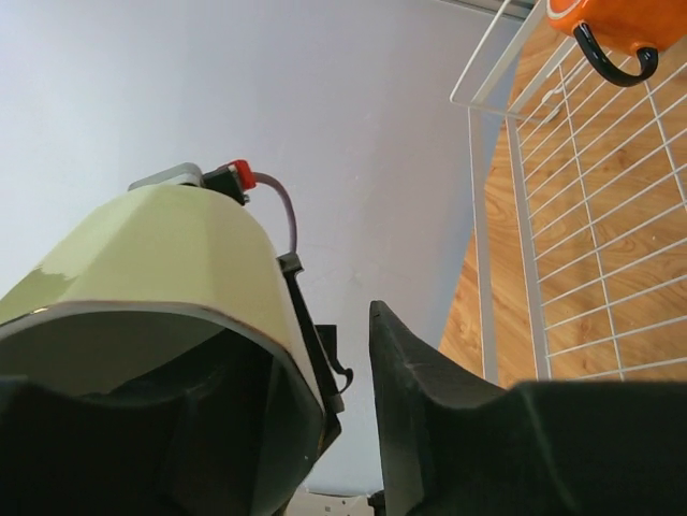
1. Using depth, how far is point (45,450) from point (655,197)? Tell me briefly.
Straight line: 46.1 cm.
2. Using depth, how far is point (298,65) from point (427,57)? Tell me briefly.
Straight line: 21.6 cm.
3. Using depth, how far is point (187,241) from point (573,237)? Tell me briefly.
Straight line: 46.5 cm.
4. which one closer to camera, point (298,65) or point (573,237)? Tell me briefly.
The closer one is point (573,237).
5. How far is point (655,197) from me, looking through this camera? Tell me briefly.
37.2 cm from the camera.
